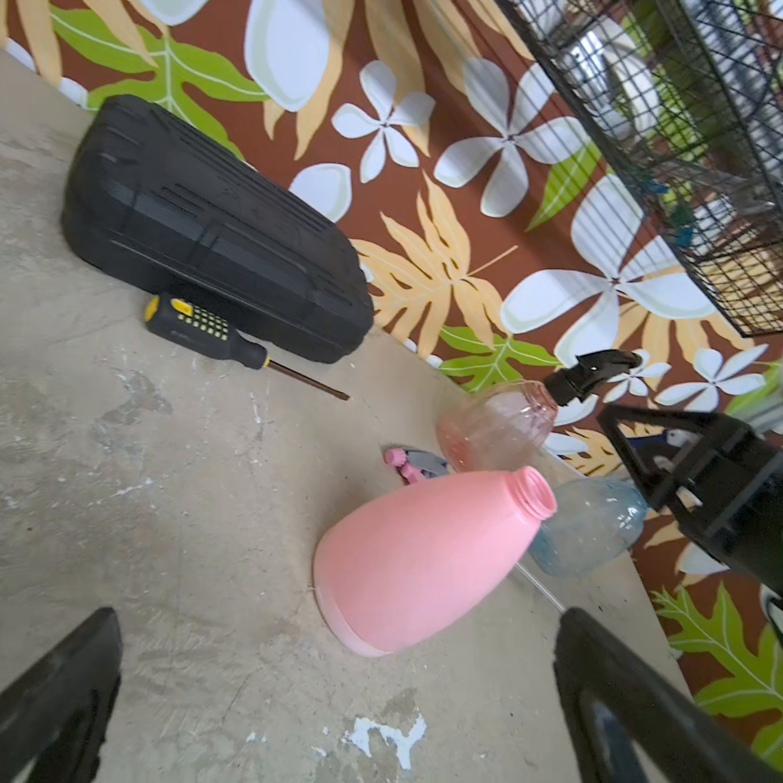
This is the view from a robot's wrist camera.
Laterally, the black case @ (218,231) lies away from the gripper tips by 8 centimetres left.
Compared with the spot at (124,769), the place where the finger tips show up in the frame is higher.
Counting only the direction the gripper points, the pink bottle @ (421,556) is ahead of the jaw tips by 11 centimetres.
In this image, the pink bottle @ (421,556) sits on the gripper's right.
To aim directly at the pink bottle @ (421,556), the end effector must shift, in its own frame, down.
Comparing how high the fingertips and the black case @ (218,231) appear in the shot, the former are lower.
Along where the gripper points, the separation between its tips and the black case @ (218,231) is 25 centimetres.
